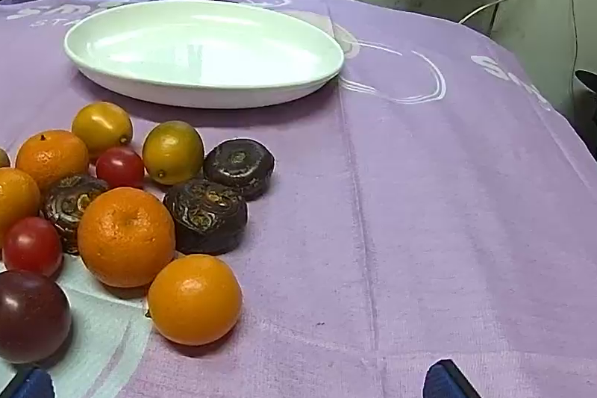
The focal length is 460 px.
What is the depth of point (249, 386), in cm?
18.1
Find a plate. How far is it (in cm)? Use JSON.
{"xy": [165, 52], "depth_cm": 42.4}
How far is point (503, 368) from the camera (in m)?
0.188
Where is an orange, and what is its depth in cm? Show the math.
Pixel: (127, 231)
Edge pixels: (90, 272), (160, 202)
Size in pixels = sqrt((160 - 90)^2 + (272 - 202)^2) = 99 px
Actual size ≈ 4.4 cm
Distance from the camera = focal length * actual size / size in pixels = 460 * 4.4 / 99 = 20.4 cm
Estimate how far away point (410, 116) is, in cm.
36.8
